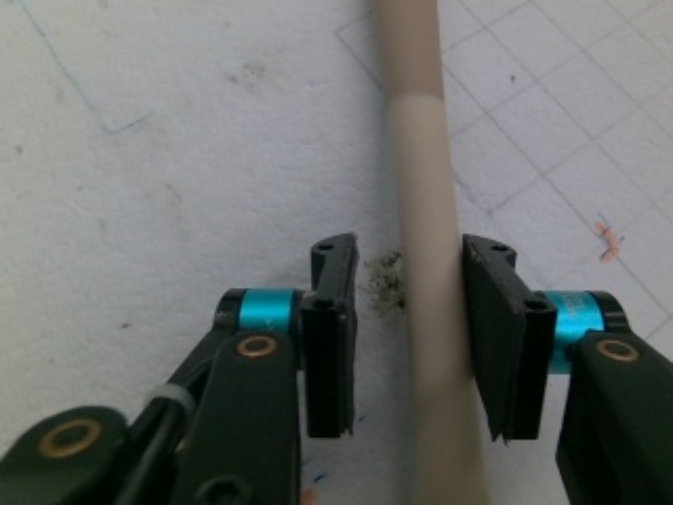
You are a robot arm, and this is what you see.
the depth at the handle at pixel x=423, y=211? about 10 centimetres
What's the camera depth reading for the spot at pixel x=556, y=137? about 12 centimetres
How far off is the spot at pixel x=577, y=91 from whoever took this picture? about 13 centimetres
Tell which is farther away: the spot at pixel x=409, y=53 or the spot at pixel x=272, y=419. the spot at pixel x=409, y=53
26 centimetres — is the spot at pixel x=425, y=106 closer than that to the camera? yes
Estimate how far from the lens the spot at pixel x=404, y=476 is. about 10 centimetres
